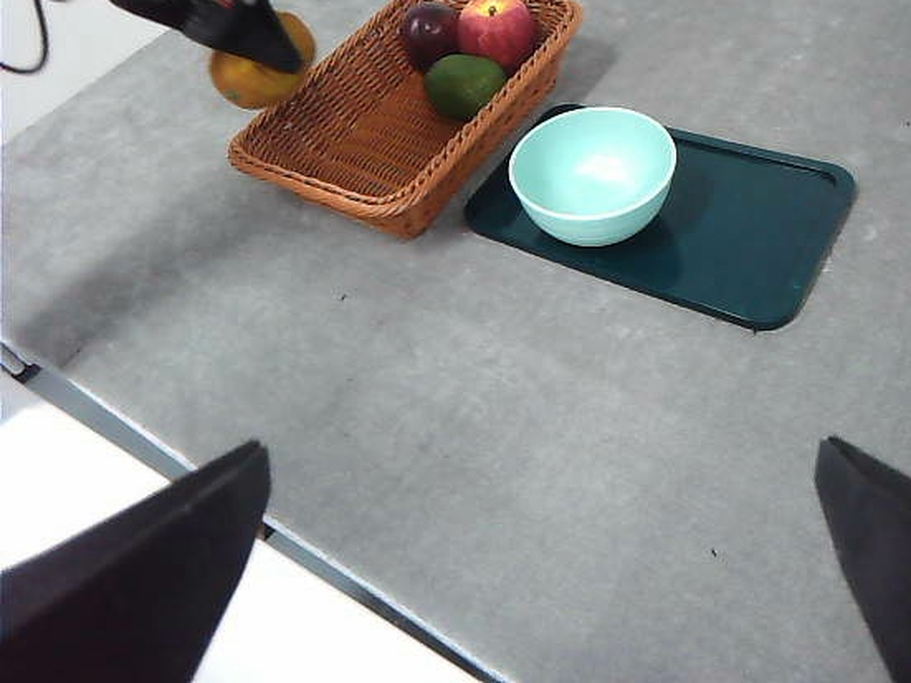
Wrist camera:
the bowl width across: 116 millimeters
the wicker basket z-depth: 672 millimeters
